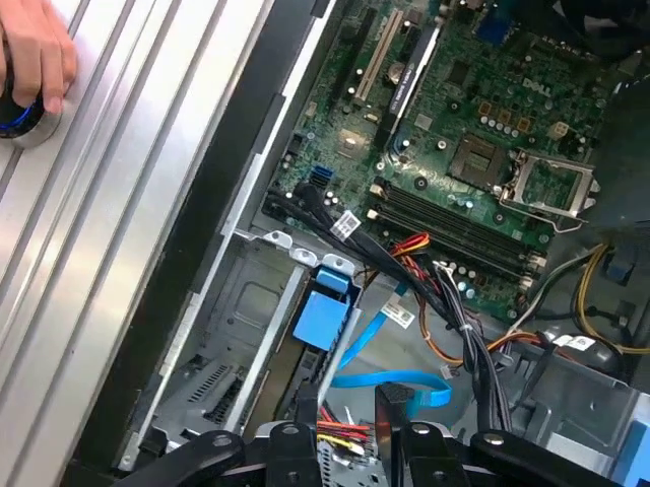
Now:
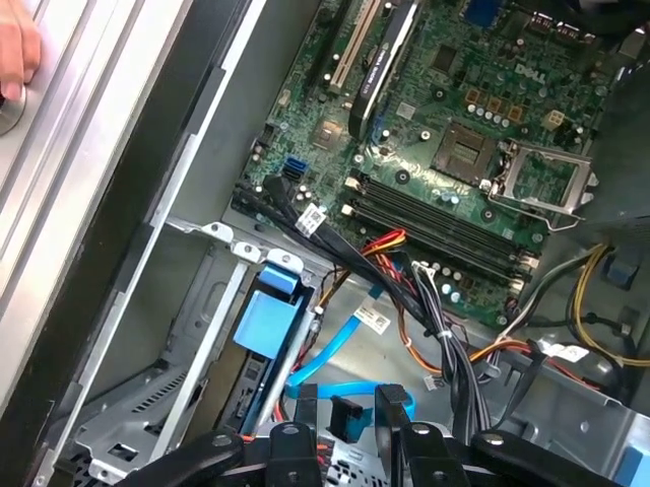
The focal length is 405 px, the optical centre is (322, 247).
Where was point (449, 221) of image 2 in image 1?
[464, 224]
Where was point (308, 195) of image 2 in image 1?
[335, 200]
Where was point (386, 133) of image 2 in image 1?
[406, 143]
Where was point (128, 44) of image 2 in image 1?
[159, 57]
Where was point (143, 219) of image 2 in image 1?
[215, 229]
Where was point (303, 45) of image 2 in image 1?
[327, 59]
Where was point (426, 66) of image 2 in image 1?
[441, 80]
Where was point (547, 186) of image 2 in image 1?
[553, 191]
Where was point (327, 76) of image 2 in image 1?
[351, 90]
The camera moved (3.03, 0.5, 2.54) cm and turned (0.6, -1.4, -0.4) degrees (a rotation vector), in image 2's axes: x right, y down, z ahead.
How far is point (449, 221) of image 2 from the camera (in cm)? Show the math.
Same point in image 1: (464, 224)
Lens distortion: small
Without the rotation = (464, 224) rotated by (-0.6, 1.4, 0.4) degrees = (475, 229)
Disparity in x = 475 - 449 = 26 px
Pixels from centre = 475 - 322 = 153 px
Depth = (focal length * move right - pixels from centre * move ahead) / disparity = (405 * 3.03 - 153 * 2.54) / 26 = (1227.15 - 388.62) / 26 = 838.53 / 26 = 32.3 cm
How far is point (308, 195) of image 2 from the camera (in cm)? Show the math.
Same point in image 1: (335, 200)
Lens distortion: small
Without the rotation = (335, 200) rotated by (-0.6, 1.4, 0.4) degrees = (345, 204)
Disparity in x = 345 - 308 = 37 px
Pixels from centre = 345 - 322 = 23 px
Depth = (focal length * move right - pixels from centre * move ahead) / disparity = (405 * 3.03 - 23 * 2.54) / 37 = (1227.15 - 58.42) / 37 = 1168.73 / 37 = 31.6 cm
